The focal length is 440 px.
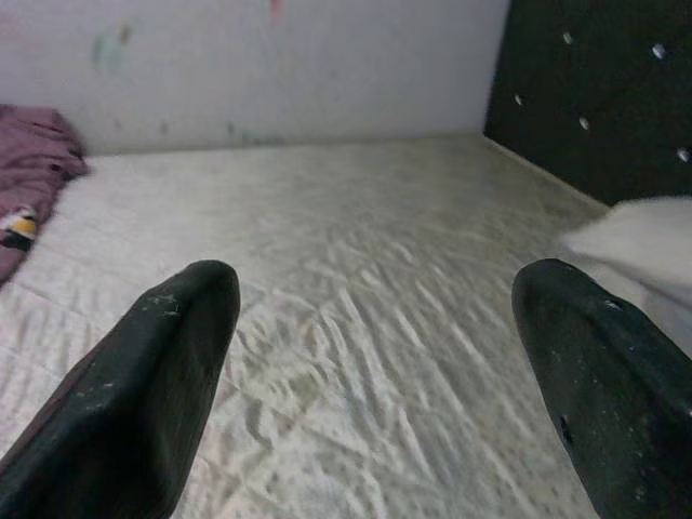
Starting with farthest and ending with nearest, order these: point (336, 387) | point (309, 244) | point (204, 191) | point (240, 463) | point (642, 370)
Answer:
point (204, 191)
point (309, 244)
point (336, 387)
point (240, 463)
point (642, 370)

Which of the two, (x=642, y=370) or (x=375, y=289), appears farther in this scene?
(x=375, y=289)

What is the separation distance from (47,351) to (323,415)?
0.394 m

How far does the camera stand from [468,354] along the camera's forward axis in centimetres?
62.5

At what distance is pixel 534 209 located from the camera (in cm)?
102.9

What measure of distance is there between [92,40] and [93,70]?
70mm

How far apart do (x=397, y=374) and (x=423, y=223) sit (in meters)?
0.439

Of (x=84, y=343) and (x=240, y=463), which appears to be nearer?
(x=240, y=463)

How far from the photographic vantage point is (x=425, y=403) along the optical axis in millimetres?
548

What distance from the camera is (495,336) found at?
0.659m

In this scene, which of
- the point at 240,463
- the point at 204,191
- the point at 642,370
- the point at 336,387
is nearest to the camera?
the point at 642,370

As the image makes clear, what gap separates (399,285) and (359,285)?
0.069m

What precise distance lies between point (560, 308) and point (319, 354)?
55.1 cm

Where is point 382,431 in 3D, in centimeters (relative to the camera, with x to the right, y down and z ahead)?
(3.8, 20.2, 51.3)

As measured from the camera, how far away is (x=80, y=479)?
0.054 metres

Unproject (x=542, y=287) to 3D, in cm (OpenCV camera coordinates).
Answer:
(3.9, 0.6, 9.0)

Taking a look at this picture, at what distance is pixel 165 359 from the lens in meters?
0.065

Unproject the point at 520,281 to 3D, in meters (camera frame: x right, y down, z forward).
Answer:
(0.039, 0.005, 0.100)

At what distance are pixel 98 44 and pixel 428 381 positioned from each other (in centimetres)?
112.0

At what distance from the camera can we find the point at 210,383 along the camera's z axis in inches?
3.51

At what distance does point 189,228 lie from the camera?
0.887 m

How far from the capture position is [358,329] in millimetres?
658

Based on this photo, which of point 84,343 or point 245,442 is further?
point 84,343
